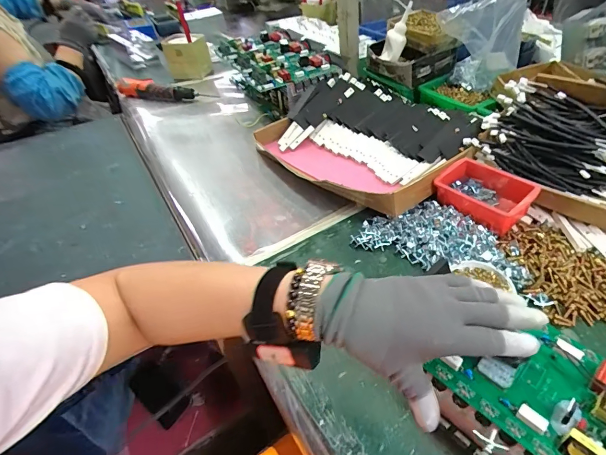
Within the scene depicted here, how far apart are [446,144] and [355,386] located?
1.554 feet

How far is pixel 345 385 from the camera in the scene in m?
0.434

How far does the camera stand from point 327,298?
11.90 inches

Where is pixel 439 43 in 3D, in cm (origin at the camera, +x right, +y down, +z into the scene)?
(33.4, -44.8, 84.8)

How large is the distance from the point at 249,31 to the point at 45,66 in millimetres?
1048

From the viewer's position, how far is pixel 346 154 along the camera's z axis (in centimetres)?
80.3

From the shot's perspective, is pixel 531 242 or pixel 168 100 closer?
pixel 531 242

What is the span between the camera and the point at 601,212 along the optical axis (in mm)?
501

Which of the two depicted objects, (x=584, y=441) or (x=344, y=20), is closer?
(x=584, y=441)

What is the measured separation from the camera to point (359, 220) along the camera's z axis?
63.2 centimetres

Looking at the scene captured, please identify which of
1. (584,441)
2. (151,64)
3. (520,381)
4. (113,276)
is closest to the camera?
(584,441)

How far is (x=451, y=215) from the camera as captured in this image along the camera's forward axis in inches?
22.67

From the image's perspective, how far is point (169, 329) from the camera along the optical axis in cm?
36.9

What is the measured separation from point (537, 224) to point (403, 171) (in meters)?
0.249

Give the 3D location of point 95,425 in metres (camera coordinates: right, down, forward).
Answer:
(-0.416, 0.402, 0.786)

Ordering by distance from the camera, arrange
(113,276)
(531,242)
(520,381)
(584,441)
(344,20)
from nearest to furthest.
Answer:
1. (584,441)
2. (520,381)
3. (113,276)
4. (531,242)
5. (344,20)

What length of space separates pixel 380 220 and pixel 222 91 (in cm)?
87.9

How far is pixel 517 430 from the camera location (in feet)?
0.921

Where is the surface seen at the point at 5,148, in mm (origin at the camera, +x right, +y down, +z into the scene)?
(-735, -197, 993)

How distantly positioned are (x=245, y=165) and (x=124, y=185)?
26.7 cm

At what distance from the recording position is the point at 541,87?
2.175ft

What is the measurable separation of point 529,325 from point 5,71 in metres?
1.477

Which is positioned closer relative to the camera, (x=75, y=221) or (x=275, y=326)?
(x=275, y=326)
